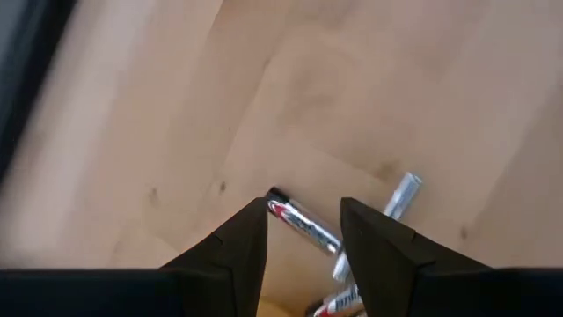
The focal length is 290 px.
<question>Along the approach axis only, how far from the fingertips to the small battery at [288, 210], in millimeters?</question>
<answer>about 52 millimeters</answer>
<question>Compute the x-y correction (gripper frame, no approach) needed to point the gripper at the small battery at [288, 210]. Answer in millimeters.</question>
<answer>left by 8 millimeters, down by 30 millimeters</answer>
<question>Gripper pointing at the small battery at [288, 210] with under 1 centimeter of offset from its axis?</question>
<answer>no</answer>
